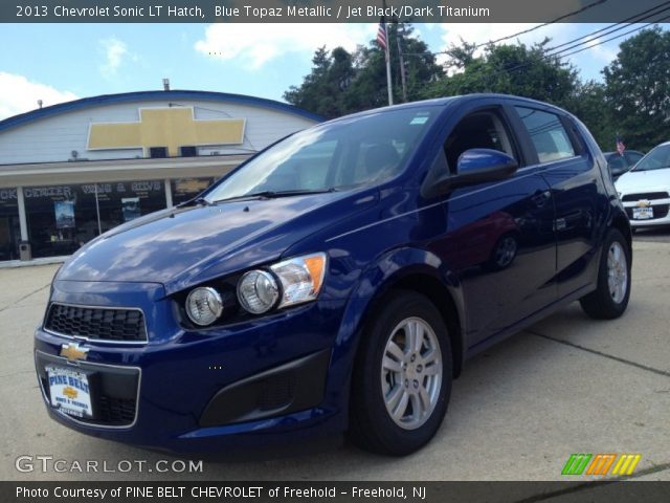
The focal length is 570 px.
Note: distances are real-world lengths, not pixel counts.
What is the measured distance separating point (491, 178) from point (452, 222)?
1.13 ft

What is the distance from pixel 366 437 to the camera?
2.46m

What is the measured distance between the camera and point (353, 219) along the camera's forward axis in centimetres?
255

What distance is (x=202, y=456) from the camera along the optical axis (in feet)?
7.22

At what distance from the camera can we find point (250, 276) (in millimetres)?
2270

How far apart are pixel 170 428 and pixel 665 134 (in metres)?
49.2

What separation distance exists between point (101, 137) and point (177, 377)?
69.4 ft

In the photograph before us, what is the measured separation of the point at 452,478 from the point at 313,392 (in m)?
0.75

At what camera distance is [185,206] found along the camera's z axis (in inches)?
142

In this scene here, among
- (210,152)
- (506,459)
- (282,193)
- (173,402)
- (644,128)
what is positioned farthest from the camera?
(644,128)

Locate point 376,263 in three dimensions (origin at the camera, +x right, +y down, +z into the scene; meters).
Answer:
(0.18, 0.05, 2.49)

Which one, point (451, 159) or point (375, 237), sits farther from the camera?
point (451, 159)

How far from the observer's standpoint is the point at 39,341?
105 inches

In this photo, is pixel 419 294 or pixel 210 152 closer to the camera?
pixel 419 294

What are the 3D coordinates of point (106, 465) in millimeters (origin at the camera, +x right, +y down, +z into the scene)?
(-1143, 1070, 2838)

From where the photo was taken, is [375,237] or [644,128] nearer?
[375,237]

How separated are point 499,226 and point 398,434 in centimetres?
137

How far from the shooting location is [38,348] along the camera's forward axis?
2.66m

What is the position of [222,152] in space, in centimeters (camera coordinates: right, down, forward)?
(-433, -381, 2186)

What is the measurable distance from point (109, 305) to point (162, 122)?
20595mm

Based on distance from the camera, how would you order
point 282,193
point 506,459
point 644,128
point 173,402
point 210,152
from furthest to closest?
1. point 644,128
2. point 210,152
3. point 282,193
4. point 506,459
5. point 173,402

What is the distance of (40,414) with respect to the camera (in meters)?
3.63

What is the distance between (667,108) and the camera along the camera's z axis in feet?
146
